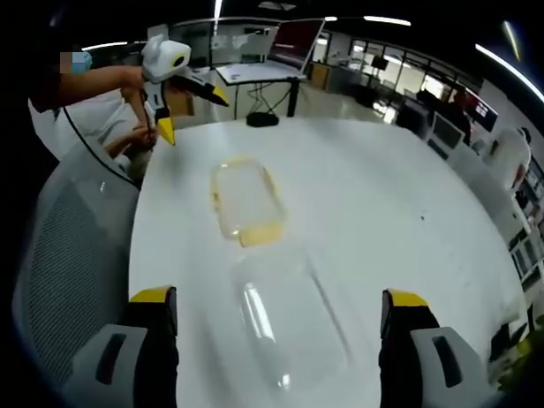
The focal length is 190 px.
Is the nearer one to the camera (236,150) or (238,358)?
(238,358)

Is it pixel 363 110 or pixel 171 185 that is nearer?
pixel 171 185

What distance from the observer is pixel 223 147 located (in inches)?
17.24

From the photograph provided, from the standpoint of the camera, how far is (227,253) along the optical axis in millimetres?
254

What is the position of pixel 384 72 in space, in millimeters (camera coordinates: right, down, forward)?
(2761, -3294, 3152)

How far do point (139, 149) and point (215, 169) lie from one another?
1.613 feet

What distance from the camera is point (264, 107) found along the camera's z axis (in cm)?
95.4

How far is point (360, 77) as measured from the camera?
3587 millimetres

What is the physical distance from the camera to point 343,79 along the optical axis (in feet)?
12.078

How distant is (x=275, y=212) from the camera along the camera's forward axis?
31.0 cm

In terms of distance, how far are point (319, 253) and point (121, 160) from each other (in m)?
0.742

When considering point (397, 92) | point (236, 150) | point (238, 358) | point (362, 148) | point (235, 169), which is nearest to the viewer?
point (238, 358)

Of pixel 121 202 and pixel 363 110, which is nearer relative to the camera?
pixel 121 202

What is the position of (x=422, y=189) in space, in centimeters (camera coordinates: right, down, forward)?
(43.4, -4.6, 41.2)

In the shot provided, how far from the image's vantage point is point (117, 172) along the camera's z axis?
10.34 inches

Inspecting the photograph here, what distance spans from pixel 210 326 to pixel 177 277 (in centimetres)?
8.2

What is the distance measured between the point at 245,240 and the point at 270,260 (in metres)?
0.046

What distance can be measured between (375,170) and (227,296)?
1.461 ft

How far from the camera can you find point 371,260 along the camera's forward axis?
26.0 cm

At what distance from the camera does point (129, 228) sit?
10.69 inches

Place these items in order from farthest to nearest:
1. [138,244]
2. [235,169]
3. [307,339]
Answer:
[235,169], [138,244], [307,339]

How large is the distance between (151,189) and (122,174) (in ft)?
0.241

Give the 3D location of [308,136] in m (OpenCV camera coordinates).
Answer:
(0.106, -0.197, 0.512)
